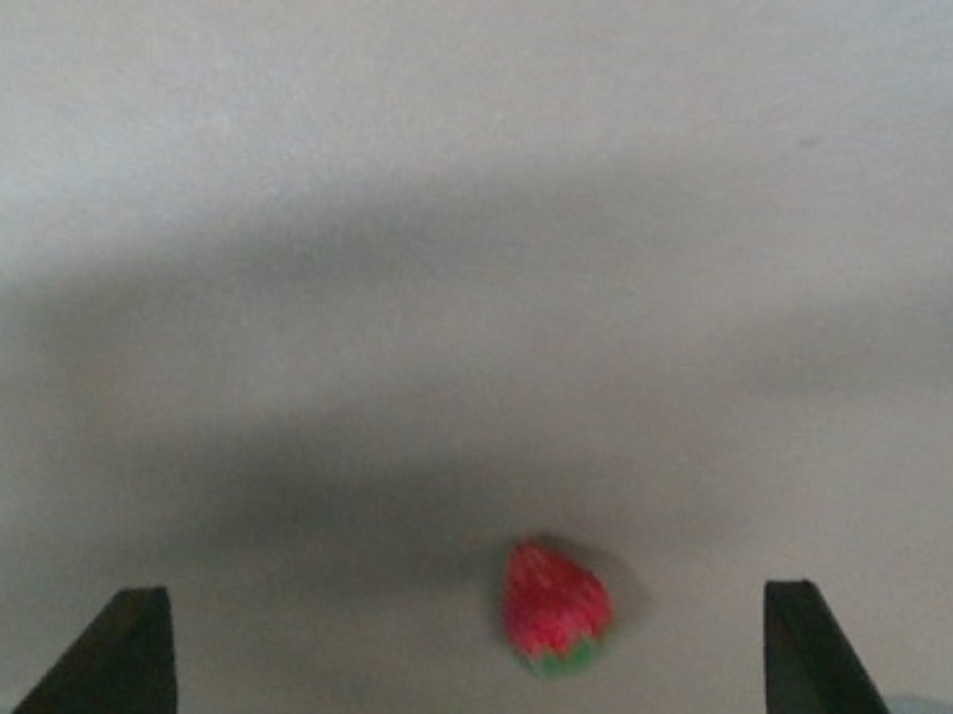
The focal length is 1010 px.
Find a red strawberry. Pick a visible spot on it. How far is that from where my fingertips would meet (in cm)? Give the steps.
Where the fingertips would meet: at (470, 598), depth ≈ 16.4 cm
Red strawberry: at (556, 603), depth ≈ 29.3 cm
Forward = object depth - fingertip depth = 29.3 - 16.4 = 12.9 cm
Right of the fingertips ≈ 1.7 cm
Down from the fingertips ≈ 4.9 cm
Distance = √(forward² + right² + down²) = √(12.9² + 1.7² + 4.9²) = 13.9 cm
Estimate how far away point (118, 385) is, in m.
0.326
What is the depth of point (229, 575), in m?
0.330
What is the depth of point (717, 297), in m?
0.290
